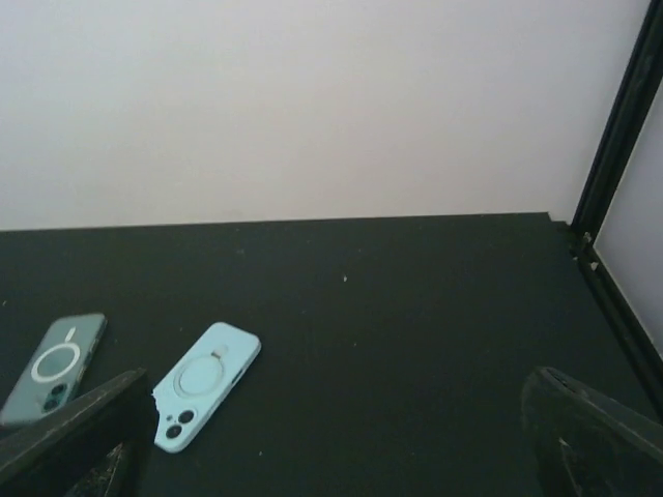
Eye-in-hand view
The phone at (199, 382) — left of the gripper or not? Yes
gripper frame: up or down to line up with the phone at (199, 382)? Down
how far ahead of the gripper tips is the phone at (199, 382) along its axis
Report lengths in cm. 26.5 centimetres
